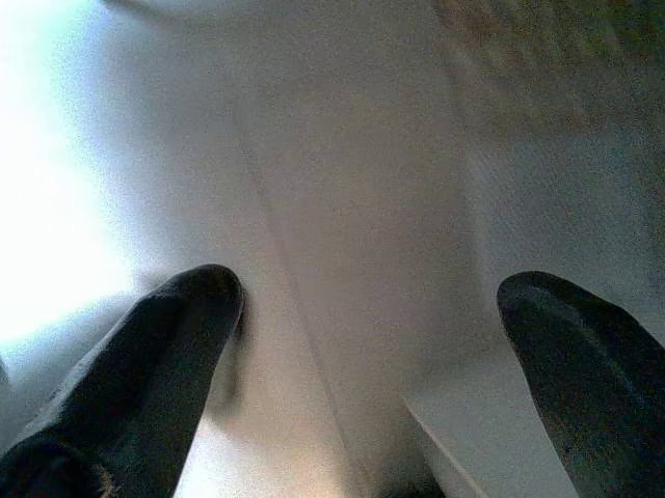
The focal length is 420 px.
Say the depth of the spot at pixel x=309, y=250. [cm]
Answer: Approx. 61.0 centimeters
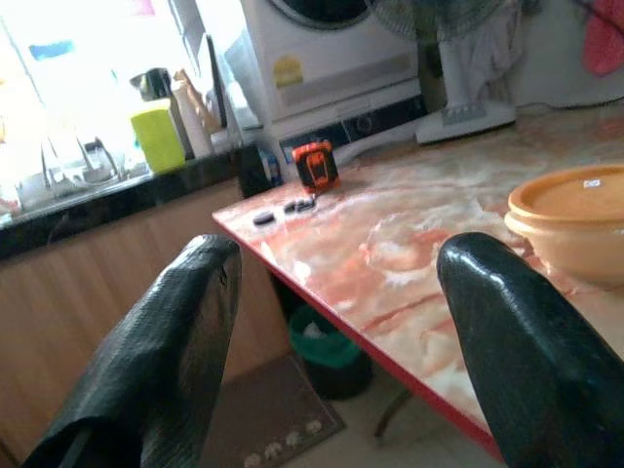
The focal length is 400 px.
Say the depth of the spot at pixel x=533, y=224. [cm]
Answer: Approx. 29.6 centimeters
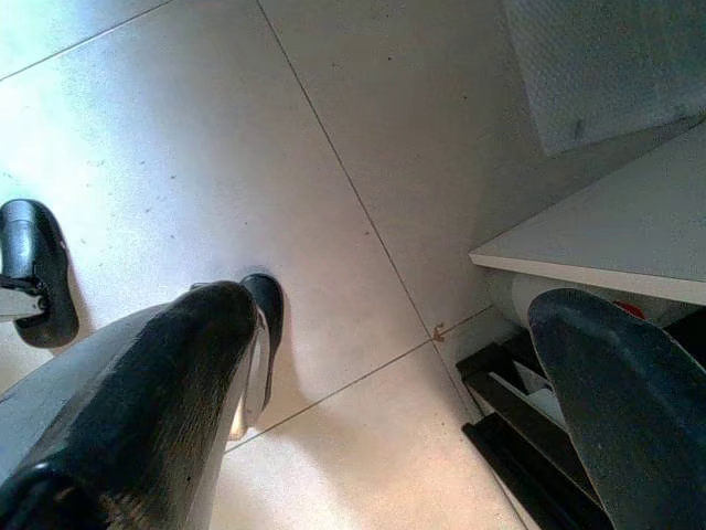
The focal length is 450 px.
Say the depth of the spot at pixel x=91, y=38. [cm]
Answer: Approx. 56.1 centimeters
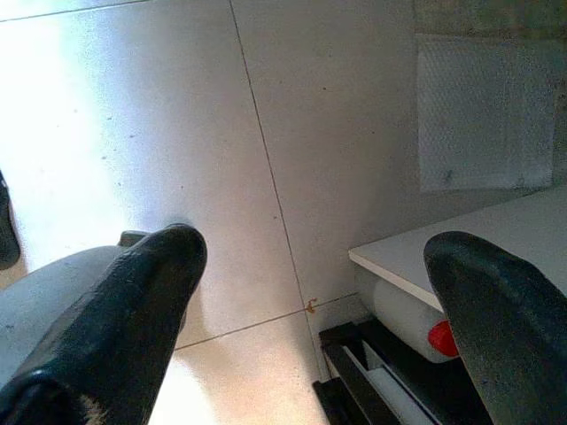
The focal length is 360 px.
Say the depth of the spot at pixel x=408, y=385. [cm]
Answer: Approx. 49.8 centimeters
